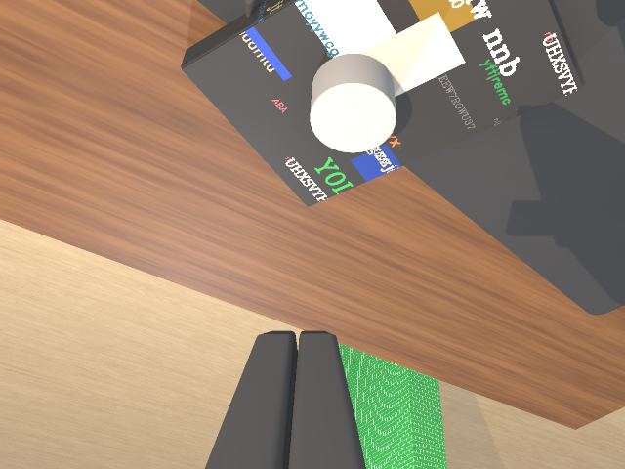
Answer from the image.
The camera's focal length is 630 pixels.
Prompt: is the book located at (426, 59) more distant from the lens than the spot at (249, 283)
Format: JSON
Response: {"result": false}

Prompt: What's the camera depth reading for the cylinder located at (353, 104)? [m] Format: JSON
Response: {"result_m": 0.317}

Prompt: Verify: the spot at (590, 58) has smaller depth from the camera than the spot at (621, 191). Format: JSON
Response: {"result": true}

